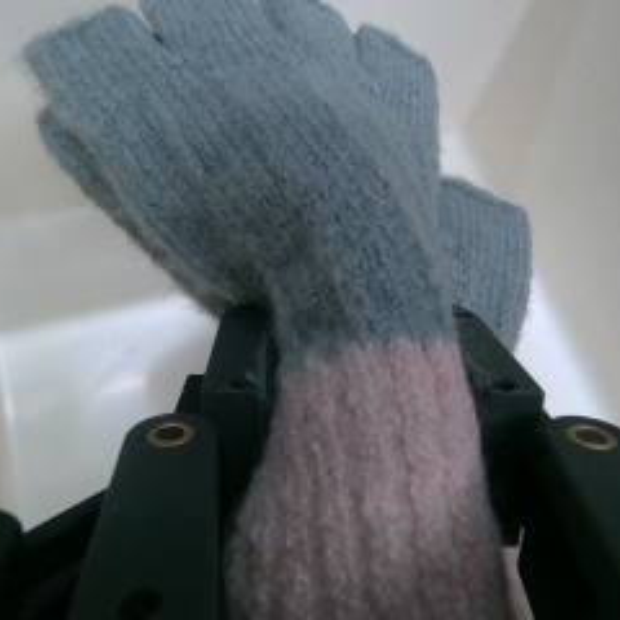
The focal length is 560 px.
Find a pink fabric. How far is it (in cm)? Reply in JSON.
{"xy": [362, 541], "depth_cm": 6.7}
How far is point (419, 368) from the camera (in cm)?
7.9
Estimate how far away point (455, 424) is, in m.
0.075
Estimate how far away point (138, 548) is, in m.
0.052
